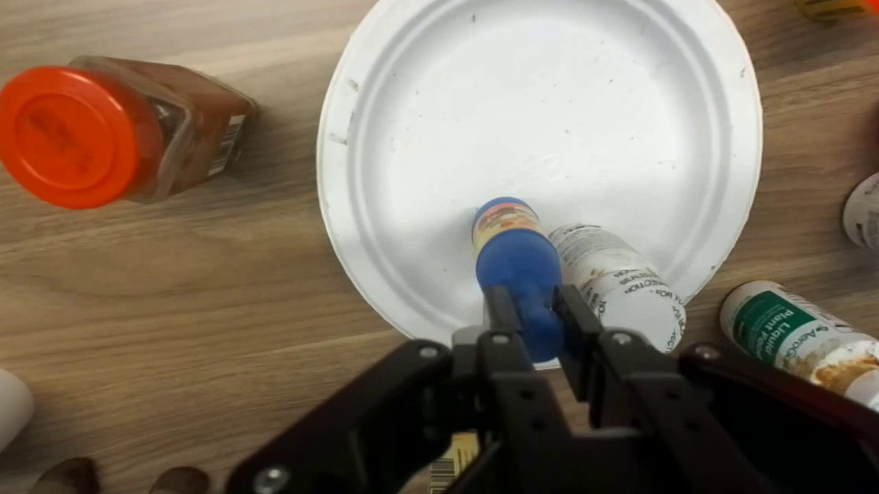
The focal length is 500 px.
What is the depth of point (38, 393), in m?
0.30
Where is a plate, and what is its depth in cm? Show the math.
Location: (549, 103)
Edge pixels: (316, 171), (760, 171)
Size in the image = 760 - 316 = 444 px
Physical size ≈ 21.7 cm
Depth = focal length × physical size / size in the image = 500 × 21.7 / 444 = 24.4 cm
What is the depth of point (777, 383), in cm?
10.9
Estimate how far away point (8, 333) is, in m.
0.29
